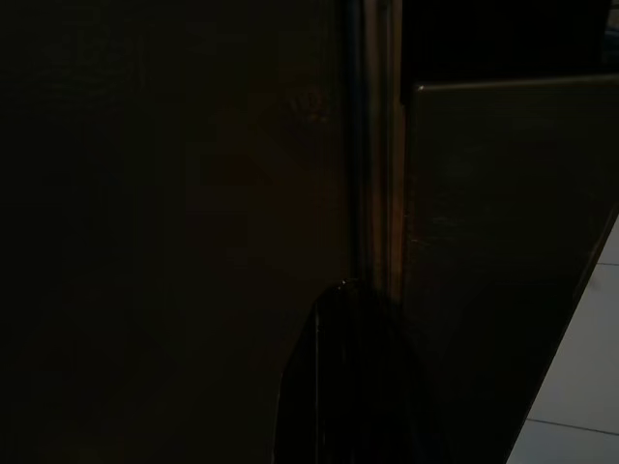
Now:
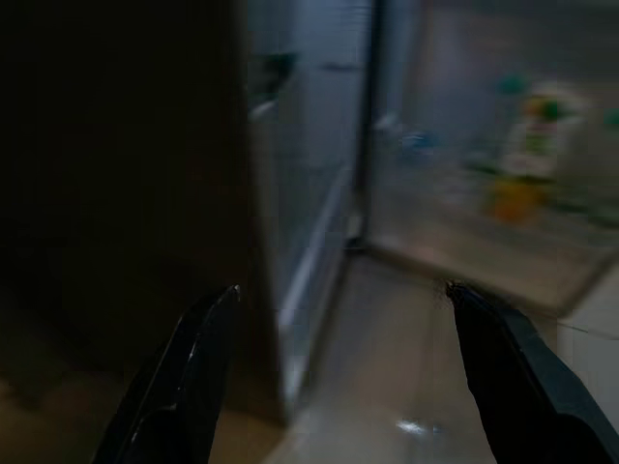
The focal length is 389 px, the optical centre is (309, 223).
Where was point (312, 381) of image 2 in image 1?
out of view
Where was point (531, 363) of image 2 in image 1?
on the gripper
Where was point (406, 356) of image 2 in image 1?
out of view
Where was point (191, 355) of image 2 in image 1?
on the gripper
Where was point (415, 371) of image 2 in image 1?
out of view
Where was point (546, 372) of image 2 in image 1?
on the gripper
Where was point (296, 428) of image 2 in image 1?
out of view
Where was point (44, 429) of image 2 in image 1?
out of view
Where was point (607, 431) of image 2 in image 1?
on the gripper
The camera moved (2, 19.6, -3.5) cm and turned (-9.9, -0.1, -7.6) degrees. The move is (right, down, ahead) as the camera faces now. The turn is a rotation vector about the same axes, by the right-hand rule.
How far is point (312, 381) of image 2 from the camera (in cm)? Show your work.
Match in image 1: out of view, so can't triangulate
Depth ≈ 81.9 cm
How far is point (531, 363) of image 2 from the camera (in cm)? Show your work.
Match in image 1: it moves with the camera, so can't triangulate
Depth ≈ 7.2 cm
